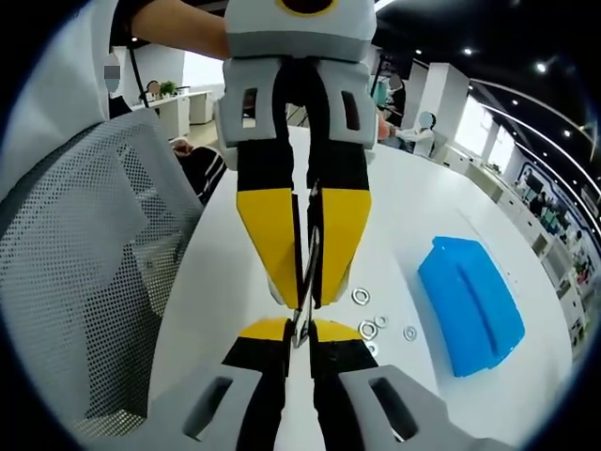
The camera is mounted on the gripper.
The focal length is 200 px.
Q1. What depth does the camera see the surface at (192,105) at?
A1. 114.8 inches

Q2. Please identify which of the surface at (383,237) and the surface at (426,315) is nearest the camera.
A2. the surface at (426,315)

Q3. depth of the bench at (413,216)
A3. 12.9 inches

